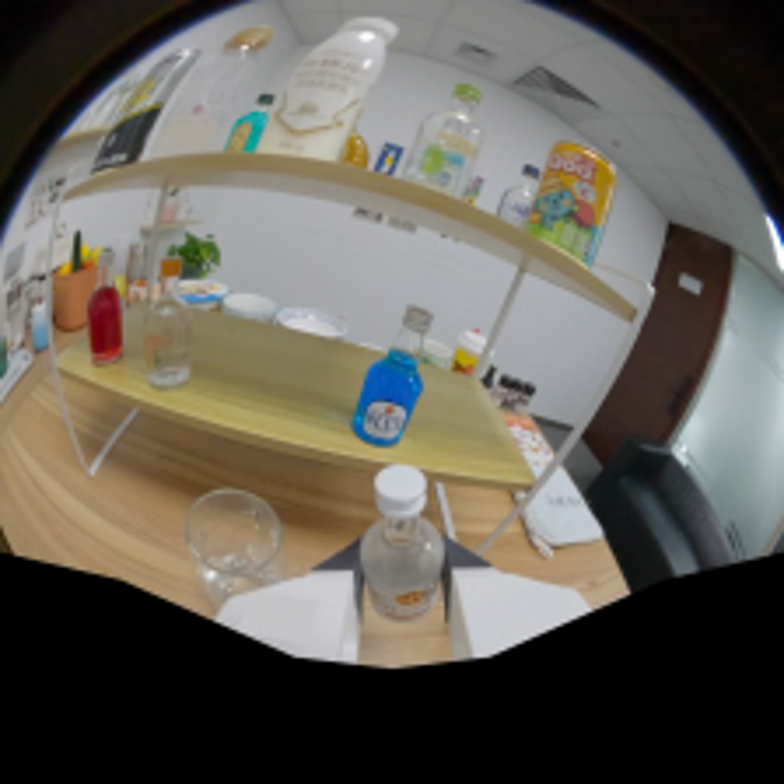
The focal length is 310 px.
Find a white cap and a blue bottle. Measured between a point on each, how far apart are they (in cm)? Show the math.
White cap: pixel (400, 491), depth: about 9.0 cm
Blue bottle: pixel (393, 386), depth: about 19.8 cm
Gap in the image plane: about 3.5 cm
Depth gap = 19.8 - 9.0 = 10.8 cm
Straight-line distance = sqrt(gap in the image plane^2 + depth gap^2) = sqrt(3.5^2 + 10.8^2) = 11.4 cm
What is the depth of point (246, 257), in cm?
171.5
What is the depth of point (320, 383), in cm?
27.1
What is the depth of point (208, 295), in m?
0.507
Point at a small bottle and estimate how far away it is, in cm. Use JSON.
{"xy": [400, 558], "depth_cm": 10.2}
